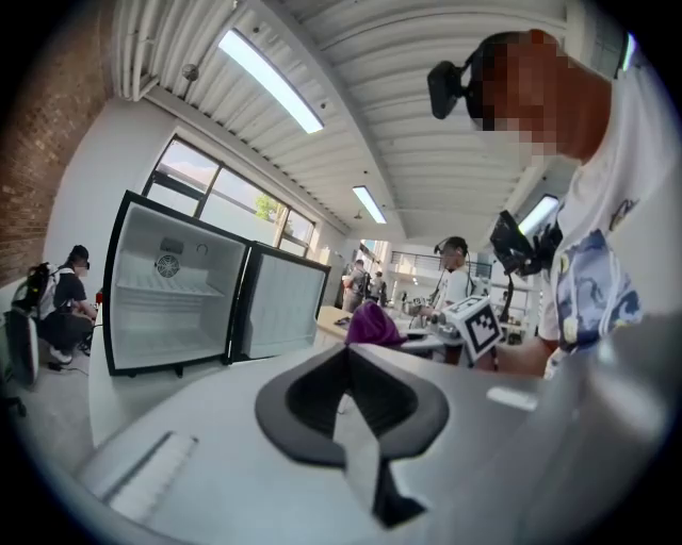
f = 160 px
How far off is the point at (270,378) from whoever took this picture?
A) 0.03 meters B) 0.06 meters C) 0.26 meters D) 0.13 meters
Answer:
B) 0.06 meters
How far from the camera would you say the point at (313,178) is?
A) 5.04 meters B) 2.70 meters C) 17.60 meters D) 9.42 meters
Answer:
B) 2.70 meters
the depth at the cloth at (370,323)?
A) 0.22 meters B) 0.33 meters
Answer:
A) 0.22 meters
